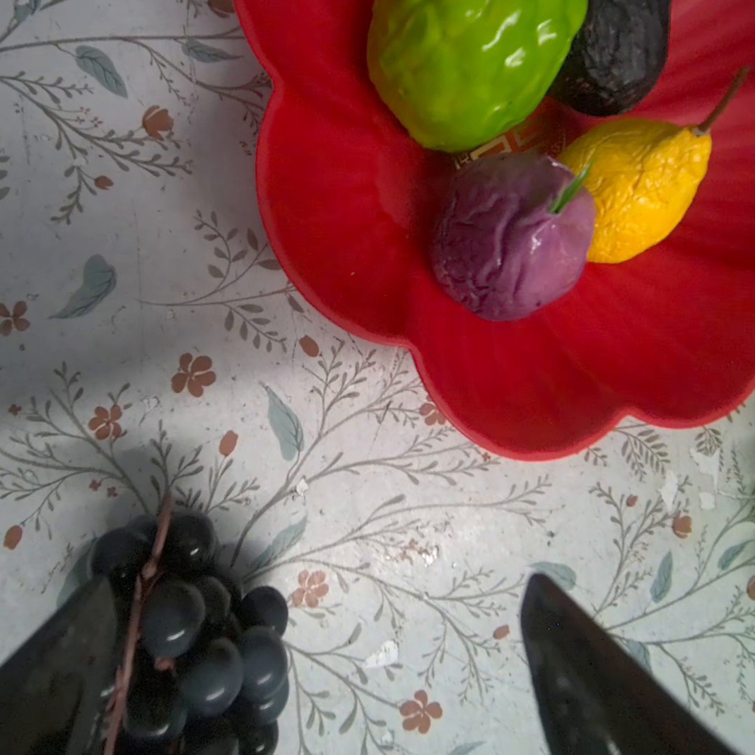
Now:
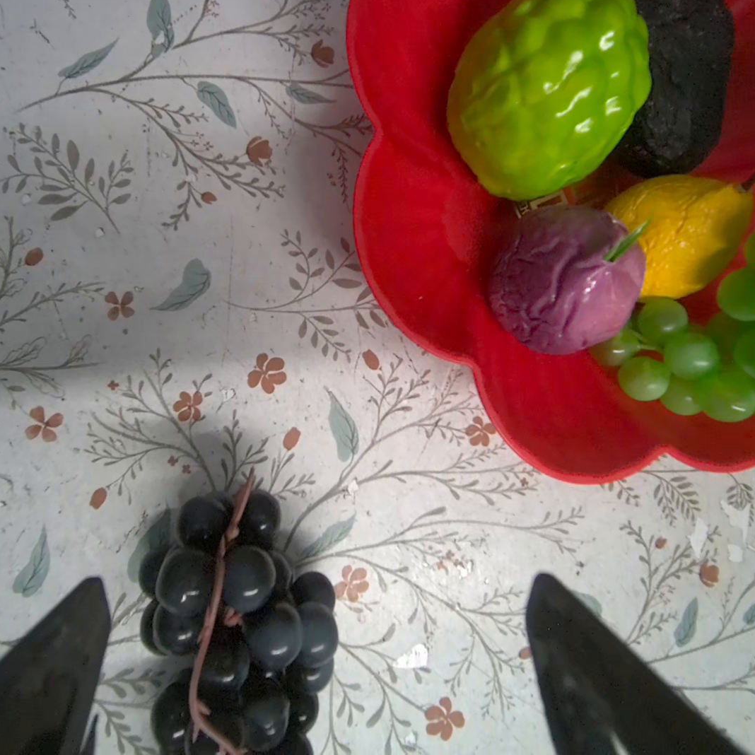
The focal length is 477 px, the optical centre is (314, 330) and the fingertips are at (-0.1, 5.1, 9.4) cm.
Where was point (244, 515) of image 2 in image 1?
[167, 546]
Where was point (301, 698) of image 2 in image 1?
[256, 727]
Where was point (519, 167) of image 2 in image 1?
[449, 114]
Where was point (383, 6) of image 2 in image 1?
out of view
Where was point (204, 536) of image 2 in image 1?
[122, 574]
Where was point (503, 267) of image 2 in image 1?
[442, 233]
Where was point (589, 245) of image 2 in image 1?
[531, 198]
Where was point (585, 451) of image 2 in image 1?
[544, 423]
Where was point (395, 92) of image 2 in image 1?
[302, 37]
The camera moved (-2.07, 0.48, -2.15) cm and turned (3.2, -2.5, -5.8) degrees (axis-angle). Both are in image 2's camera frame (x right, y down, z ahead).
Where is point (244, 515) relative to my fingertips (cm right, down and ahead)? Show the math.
In image 1: (167, 546)
Lens distortion: small
Without the rotation = (167, 546) rotated by (-3.2, 2.5, 5.8) degrees = (163, 560)
Shift in x = 163 − 244 = -81 px
Pixels from centre = 163 − 314 = -151 px
Depth = (focal length × move right − pixels from centre × move ahead) ÷ shift = (477 × (-2.07) − (-151) × (-2.15)) ÷ (-81) = (-987.39 − 324.65) ÷ (-81) = -1312.04 ÷ (-81) = 16.2 cm
Right of the camera ≈ -2.4 cm
Down from the camera ≈ 5.9 cm
Offset = (right, down, depth) − fingertips = (-2.4, 5.9, 16.2) − (-0.1, 5.1, 9.4) = (-2.3, 0.8, 6.8) cm
Would the fingertips close on that exact spot? no
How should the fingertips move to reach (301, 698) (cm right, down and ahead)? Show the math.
In image 1: (256, 727)
Lens distortion: small
Without the rotation = (256, 727) rotated by (-3.2, 2.5, 5.8) degrees = (232, 764)
Shift in x = 232 − 301 = -69 px
Pixels from centre = 232 − 314 = -82 px
Depth = (focal length × move right − pixels from centre × move ahead) ÷ shift = (477 × (-2.07) − (-82) × (-2.15)) ÷ (-69) = (-987.39 − 176.3) ÷ (-69) = -1163.69 ÷ (-69) = 16.9 cm
Right of the camera ≈ -0.5 cm
Down from the camera ≈ 12.2 cm
Offset = (right, down, depth) − fingertips = (-0.5, 12.2, 16.9) − (-0.1, 5.1, 9.4) = (-0.4, 7.1, 7.5) cm
Would the fingertips close on that exact spot? no
